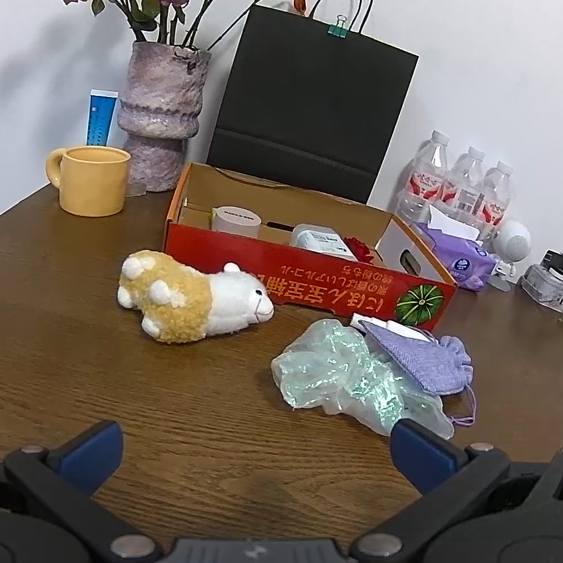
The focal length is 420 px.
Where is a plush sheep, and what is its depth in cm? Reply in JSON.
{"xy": [184, 306], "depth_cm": 32.1}
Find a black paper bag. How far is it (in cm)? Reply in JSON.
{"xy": [312, 102], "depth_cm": 54.3}
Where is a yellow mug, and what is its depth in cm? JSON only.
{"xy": [90, 176], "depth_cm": 48.3}
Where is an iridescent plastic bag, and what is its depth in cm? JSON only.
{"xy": [328, 369], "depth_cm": 30.7}
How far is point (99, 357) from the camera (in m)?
0.316
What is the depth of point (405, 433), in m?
0.126
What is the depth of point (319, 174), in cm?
59.9
